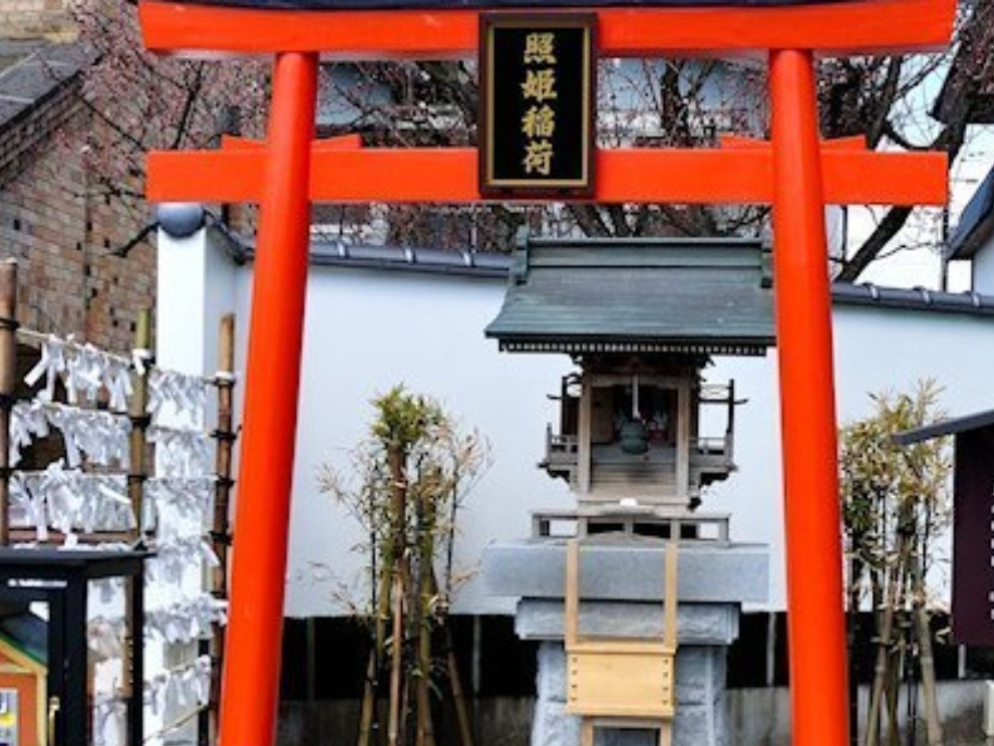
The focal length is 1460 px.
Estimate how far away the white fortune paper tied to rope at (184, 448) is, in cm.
761.3
